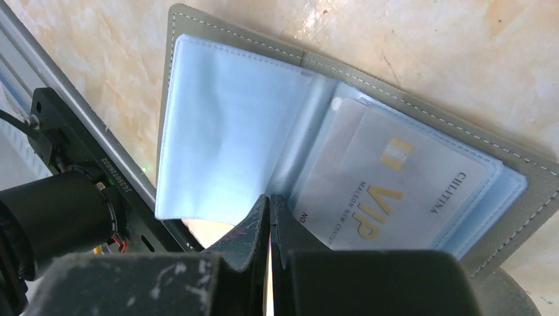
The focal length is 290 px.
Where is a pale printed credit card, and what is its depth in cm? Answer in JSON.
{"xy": [393, 184], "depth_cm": 11.2}
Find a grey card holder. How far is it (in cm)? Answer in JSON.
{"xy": [534, 207], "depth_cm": 9.7}
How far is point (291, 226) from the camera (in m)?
0.097
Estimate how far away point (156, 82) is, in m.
0.171
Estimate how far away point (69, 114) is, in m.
0.221
